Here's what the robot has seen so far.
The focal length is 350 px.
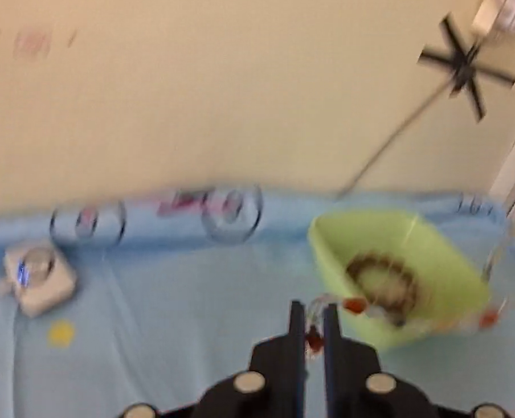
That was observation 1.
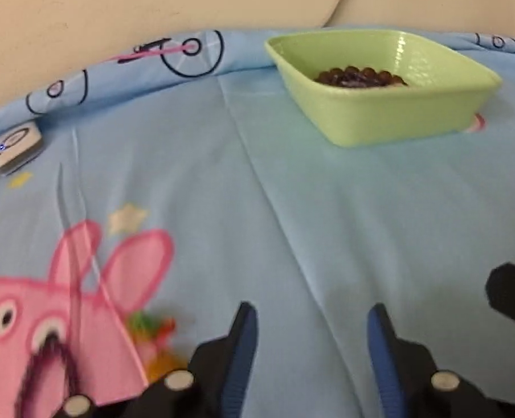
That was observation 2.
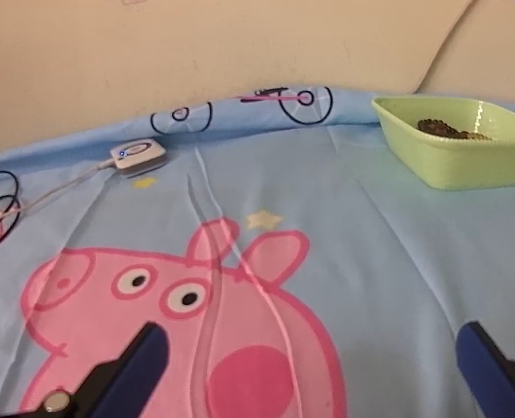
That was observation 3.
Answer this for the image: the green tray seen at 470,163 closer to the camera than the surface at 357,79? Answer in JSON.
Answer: {"answer": true}
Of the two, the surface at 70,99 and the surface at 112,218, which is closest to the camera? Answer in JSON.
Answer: {"answer": "surface at 112,218"}
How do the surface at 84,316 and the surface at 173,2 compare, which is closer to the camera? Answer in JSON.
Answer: {"answer": "surface at 84,316"}
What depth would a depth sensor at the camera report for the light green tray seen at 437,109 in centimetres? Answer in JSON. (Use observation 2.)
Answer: {"answer_cm": 22.7}
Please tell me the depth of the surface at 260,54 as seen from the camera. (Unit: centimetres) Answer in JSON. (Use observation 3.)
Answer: {"answer_cm": 42.3}
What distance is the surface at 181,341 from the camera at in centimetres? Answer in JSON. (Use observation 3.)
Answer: {"answer_cm": 17.7}
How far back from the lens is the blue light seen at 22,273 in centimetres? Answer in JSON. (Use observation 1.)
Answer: {"answer_cm": 28.4}
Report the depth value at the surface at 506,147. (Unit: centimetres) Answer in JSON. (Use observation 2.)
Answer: {"answer_cm": 24.2}
